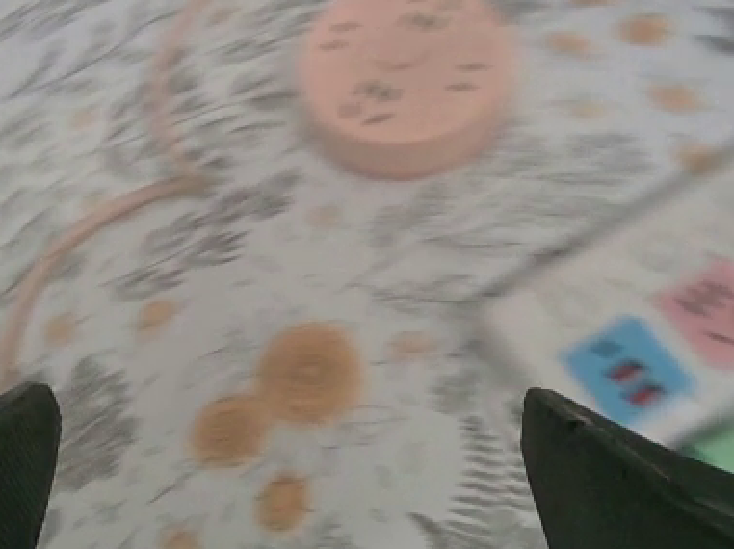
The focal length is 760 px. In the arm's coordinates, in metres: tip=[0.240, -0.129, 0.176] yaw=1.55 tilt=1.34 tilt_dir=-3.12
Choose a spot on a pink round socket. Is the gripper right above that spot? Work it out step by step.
Pink round socket: at (409, 54)
Spot straight below the gripper: (359, 543)
Gap right in the picture ≈ 0.035 m
Gap up in the picture ≈ 0.214 m
Picture right, in the arm's axes = (cos(yaw), sin(yaw)) = (cos(1.55), sin(1.55)) = (0.021, 1.000)
Picture up, in the arm's axes = (-sin(yaw), cos(yaw)) = (-1.000, 0.021)
Move = gap right × picture right + gap up × picture up = 0.035 × (0.021, 1.000) + 0.214 × (-1.000, 0.021) = (-0.213, 0.039) m
Target = tip + move = (0.240, -0.129) + (-0.213, 0.039) = (0.027, -0.090) m
Distance to move = √((-0.213)² + 0.039²) = 0.217 m
Lined up (within 0.02 m)? 0.217 ≥ 0.02, so no
